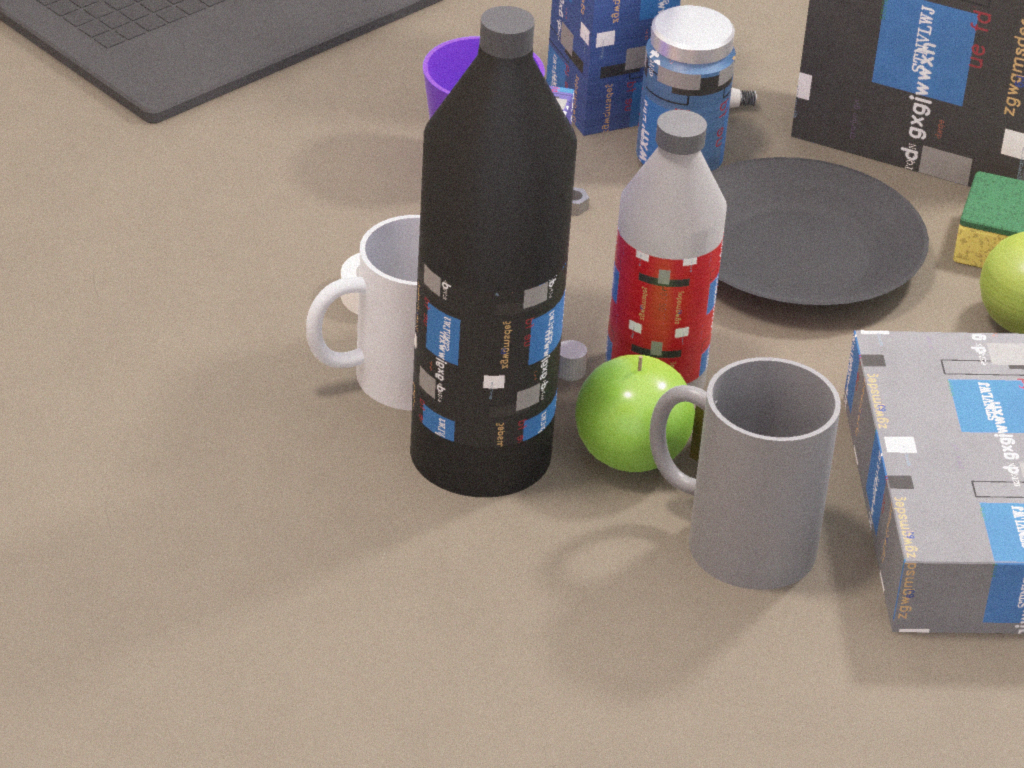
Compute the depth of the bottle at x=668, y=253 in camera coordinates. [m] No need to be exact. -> 1.8
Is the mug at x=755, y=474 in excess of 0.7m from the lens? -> yep
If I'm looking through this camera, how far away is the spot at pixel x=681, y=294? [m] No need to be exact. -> 1.8
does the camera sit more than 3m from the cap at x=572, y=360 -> nope
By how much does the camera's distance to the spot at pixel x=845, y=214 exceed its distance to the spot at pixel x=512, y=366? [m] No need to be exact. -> 0.3
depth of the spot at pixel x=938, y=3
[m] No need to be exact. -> 2.0
